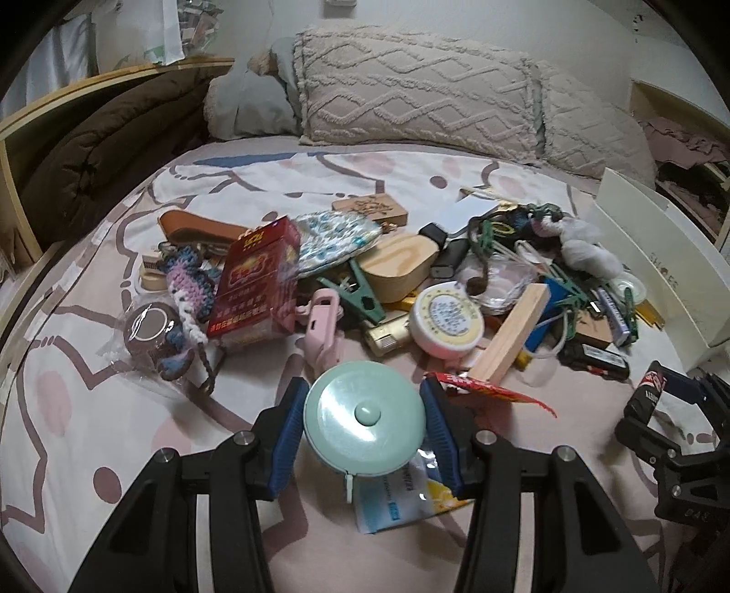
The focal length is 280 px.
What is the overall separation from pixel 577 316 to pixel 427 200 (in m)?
0.23

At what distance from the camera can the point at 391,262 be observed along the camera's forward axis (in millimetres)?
206

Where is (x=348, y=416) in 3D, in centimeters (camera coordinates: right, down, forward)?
(-0.5, 3.7, 9.6)

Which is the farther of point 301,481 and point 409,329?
point 409,329

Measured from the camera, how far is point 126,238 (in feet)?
0.81

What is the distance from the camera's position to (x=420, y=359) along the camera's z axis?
0.18 meters

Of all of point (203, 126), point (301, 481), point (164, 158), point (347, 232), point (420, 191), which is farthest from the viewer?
point (203, 126)

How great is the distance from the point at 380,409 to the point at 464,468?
0.04 metres

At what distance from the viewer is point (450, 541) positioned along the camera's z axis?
100mm

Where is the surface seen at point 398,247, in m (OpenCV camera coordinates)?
(0.029, -0.055, 0.226)

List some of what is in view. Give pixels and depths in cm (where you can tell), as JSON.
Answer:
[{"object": "white-and-blue sachet", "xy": [401, 497], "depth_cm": 11.4}, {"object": "red packet", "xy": [492, 390]}, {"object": "round mint-green tape measure", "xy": [365, 417], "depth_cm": 9.6}]

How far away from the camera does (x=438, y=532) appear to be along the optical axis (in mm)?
104

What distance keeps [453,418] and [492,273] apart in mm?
163

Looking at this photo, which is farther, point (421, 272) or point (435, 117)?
point (435, 117)

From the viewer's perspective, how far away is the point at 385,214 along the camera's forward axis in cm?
29.0

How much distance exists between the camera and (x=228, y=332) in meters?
0.15

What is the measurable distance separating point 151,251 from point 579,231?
1.299ft

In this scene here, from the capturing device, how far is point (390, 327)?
185mm
